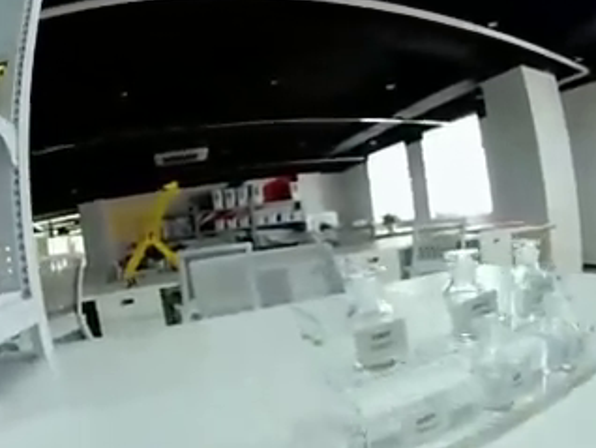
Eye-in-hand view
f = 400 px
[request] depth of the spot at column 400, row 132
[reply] 538.3 centimetres.
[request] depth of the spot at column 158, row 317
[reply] 220.6 centimetres.
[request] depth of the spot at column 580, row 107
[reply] 418.8 centimetres.
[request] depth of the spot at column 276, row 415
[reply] 40.0 centimetres.
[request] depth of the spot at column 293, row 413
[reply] 39.7 centimetres.
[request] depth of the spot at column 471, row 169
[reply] 494.9 centimetres.
